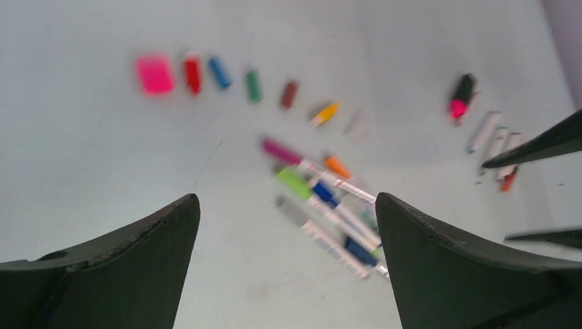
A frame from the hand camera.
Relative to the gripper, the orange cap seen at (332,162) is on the right.
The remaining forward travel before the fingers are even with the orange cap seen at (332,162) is 12cm.
